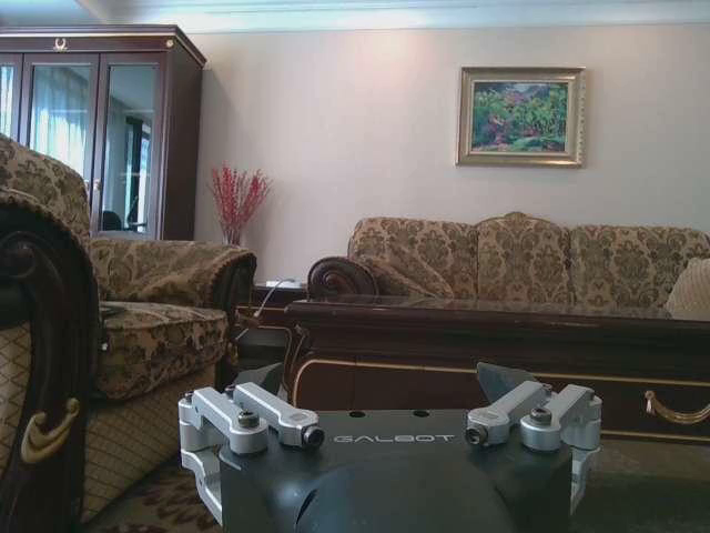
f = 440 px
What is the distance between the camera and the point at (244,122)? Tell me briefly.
Roughly 2.99 m.

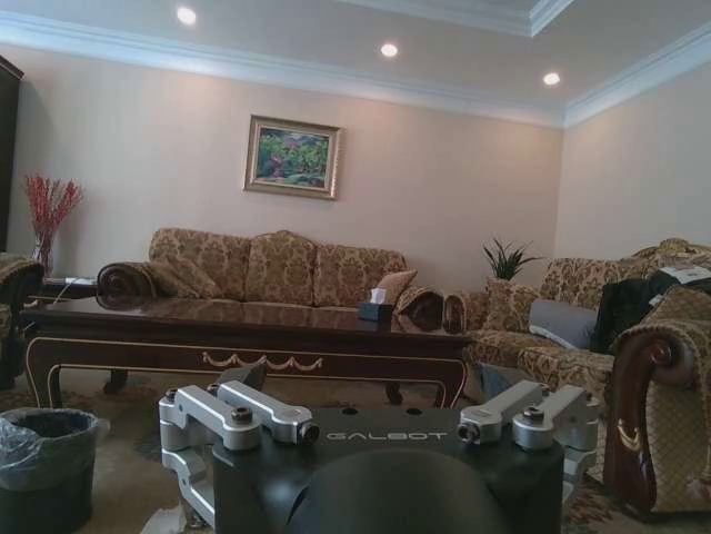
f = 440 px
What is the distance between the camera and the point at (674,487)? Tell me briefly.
Roughly 1.34 m.

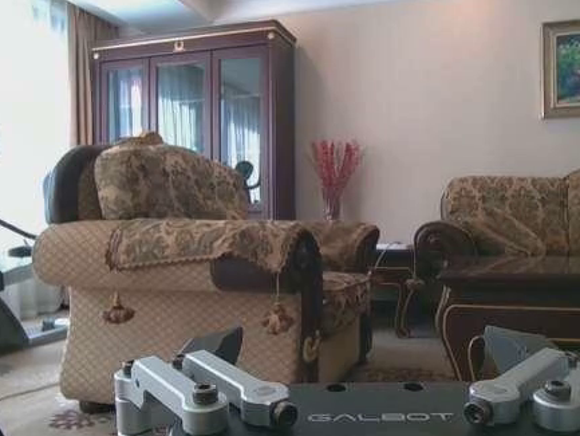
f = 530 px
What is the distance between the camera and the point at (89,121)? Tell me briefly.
Roughly 4.16 m.

